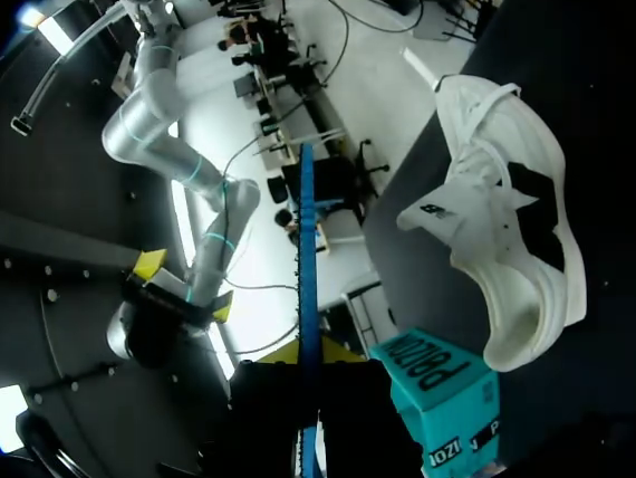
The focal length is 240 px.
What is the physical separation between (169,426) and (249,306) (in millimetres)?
2054

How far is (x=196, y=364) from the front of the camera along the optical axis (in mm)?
2679

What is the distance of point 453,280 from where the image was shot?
1.244 ft

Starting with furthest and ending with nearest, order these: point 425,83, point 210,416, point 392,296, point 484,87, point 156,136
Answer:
point 210,416, point 425,83, point 392,296, point 156,136, point 484,87

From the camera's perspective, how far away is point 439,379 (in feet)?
1.066

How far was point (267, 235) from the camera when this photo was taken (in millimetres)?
3260

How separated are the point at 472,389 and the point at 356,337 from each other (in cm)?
258.4

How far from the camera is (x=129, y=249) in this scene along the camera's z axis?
2.184m

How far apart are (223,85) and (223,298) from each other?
16.550ft

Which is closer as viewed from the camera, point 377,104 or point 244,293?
point 377,104

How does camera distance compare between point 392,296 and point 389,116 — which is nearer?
point 392,296

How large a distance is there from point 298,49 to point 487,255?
391.3cm

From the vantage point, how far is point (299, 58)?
254.4 centimetres

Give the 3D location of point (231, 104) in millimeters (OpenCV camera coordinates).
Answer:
(-1576, -2511, 3645)

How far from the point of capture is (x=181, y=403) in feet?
7.114

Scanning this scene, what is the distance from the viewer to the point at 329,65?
2225mm

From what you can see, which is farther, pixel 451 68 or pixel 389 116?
pixel 389 116

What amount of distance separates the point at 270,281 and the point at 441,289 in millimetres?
2904

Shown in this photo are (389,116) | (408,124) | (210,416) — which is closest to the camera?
(408,124)

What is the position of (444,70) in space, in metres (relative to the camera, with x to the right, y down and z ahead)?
(0.679, -0.907, 0.885)

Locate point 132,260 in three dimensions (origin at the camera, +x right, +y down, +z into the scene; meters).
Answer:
(-2.211, 0.232, 2.162)

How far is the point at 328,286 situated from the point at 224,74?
449.9 centimetres

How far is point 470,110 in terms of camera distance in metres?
0.148
